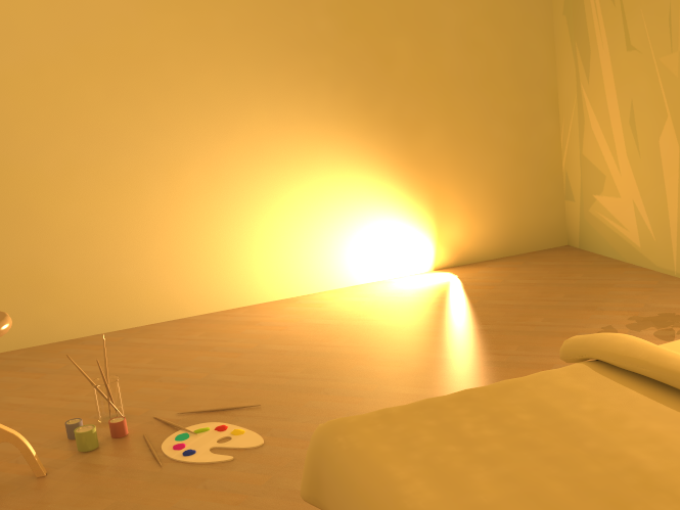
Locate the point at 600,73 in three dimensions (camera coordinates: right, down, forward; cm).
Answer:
(139, -97, 479)

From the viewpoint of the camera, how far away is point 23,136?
443cm

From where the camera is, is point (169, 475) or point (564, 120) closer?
point (169, 475)

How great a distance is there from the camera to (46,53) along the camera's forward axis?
4402 millimetres

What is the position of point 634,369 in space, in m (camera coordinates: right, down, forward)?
(0.69, 0.27, 2.08)

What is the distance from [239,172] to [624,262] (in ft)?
6.96

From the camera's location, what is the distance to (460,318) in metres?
4.21

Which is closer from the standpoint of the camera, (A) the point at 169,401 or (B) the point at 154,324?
(A) the point at 169,401

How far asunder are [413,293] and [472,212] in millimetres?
752

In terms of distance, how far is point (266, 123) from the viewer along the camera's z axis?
4.77 meters

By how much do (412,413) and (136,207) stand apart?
291 cm

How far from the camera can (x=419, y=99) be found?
197 inches

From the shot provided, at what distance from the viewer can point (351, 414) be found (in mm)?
3225

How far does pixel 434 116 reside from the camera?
16.5 ft

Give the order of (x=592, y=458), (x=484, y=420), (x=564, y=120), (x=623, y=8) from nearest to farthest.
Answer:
(x=592, y=458) → (x=484, y=420) → (x=623, y=8) → (x=564, y=120)

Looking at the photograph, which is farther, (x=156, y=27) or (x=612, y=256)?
(x=612, y=256)

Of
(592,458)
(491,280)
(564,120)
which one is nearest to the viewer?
(592,458)

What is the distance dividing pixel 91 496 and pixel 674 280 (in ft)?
9.67

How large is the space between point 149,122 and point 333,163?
3.24 ft

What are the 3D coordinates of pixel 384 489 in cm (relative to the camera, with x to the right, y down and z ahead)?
(9, 45, 173)

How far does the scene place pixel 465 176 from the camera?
516cm

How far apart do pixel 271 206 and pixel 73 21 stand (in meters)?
1.33

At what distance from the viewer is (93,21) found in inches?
175
